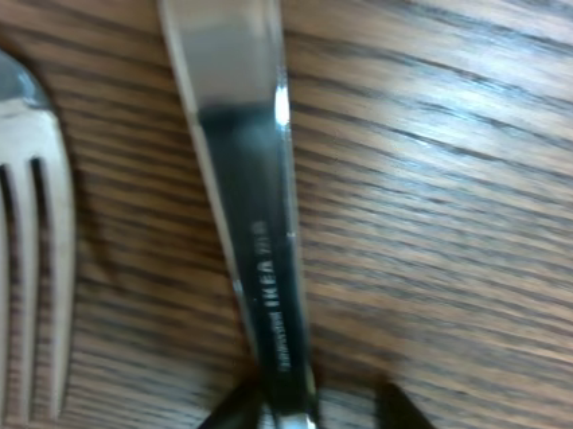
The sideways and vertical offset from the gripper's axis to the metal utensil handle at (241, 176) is 14 mm to the left and 48 mm up.
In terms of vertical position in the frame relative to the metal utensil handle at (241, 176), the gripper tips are further down.
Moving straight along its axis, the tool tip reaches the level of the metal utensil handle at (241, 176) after 8 mm.
